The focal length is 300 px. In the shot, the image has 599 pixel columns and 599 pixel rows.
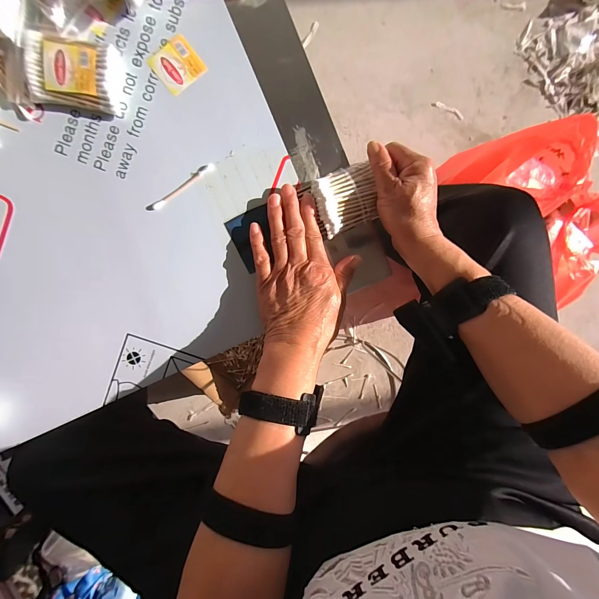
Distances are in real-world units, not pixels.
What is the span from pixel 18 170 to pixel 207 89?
0.653 ft

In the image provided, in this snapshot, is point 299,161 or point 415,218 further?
point 299,161

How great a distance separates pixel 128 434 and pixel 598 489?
44.7 centimetres

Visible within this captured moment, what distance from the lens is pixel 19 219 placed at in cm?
29.4

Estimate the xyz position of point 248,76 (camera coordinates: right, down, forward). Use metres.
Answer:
(-0.051, -0.224, 0.298)

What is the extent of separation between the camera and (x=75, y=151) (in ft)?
0.947

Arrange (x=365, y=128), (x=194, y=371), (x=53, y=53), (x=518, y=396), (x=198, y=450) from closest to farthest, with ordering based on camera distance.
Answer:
(x=518, y=396) < (x=53, y=53) < (x=198, y=450) < (x=194, y=371) < (x=365, y=128)

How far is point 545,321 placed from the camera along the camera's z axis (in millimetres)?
235

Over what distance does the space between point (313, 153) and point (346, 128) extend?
0.541m

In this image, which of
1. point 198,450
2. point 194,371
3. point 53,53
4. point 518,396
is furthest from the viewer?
point 194,371

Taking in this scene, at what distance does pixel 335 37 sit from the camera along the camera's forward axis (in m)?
0.730

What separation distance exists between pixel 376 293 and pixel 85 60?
0.700 m

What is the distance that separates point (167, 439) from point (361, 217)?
37.3 cm

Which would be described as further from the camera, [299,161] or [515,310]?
[299,161]

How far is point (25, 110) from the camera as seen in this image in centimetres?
27.8

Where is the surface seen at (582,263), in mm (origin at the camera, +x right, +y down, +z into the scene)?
(517, -67, 543)

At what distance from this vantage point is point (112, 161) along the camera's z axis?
294mm

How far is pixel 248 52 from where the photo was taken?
0.296 meters

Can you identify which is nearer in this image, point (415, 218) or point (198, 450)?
point (415, 218)

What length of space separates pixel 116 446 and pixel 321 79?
87.2 cm

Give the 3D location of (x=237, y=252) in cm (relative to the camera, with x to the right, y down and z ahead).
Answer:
(-6.6, -5.0, 31.7)

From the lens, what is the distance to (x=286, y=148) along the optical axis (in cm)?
30.9

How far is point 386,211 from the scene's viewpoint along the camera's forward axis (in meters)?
0.297
